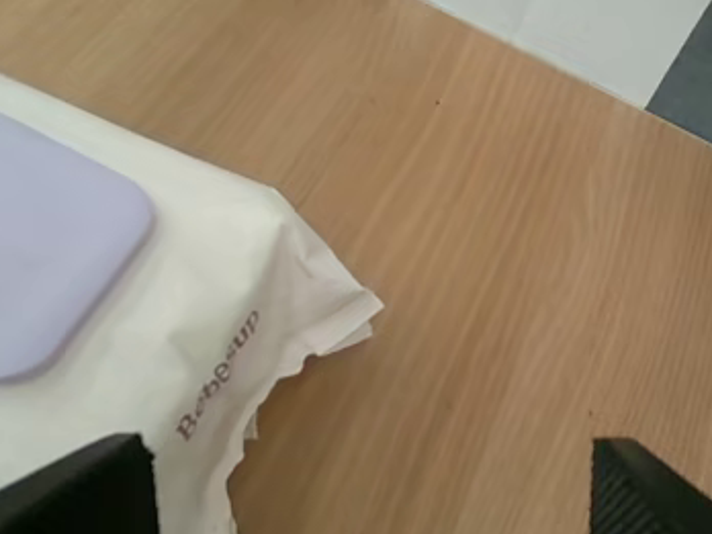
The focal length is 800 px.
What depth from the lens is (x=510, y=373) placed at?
30.5 centimetres

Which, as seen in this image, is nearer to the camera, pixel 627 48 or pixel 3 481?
pixel 3 481

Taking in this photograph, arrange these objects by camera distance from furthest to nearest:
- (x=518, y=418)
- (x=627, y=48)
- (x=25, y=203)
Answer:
(x=627, y=48)
(x=518, y=418)
(x=25, y=203)

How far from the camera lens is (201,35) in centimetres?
36.3

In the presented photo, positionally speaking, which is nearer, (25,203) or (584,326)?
(25,203)

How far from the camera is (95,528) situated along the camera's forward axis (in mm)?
103

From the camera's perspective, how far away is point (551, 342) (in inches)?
12.38

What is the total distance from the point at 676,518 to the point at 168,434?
0.510 feet

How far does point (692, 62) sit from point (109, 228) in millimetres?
284

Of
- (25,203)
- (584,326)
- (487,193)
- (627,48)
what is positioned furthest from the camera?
(627,48)

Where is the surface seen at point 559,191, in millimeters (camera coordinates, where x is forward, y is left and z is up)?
(354, -93, 35)

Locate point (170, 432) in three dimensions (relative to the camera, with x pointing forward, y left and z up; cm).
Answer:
(21.4, 4.7, -4.3)

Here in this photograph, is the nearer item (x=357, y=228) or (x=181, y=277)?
(x=181, y=277)

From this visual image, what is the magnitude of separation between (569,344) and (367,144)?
0.402ft

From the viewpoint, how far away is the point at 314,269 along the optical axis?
0.253m

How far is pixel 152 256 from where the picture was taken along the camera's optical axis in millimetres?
227

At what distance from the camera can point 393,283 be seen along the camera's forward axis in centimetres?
31.7

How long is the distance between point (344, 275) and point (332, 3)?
0.602ft

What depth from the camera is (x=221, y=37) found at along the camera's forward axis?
1.197ft

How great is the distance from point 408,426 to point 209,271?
3.96 inches

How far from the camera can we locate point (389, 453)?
0.282m

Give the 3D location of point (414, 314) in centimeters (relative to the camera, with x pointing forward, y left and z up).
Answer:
(31.1, -2.3, -1.8)

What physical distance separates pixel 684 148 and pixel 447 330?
0.563ft
